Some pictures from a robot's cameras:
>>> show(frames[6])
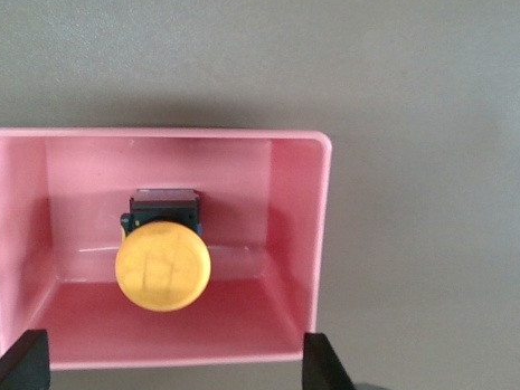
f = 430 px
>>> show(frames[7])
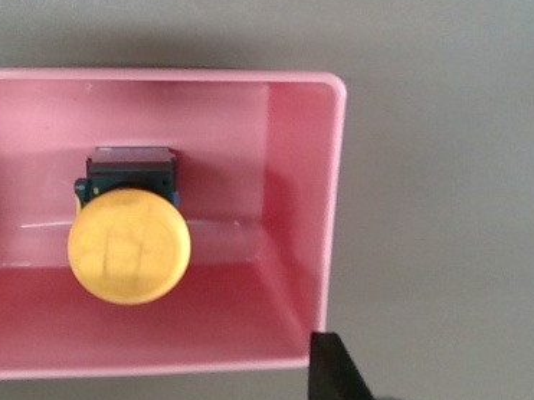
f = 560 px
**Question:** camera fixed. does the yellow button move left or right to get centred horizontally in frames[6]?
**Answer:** right

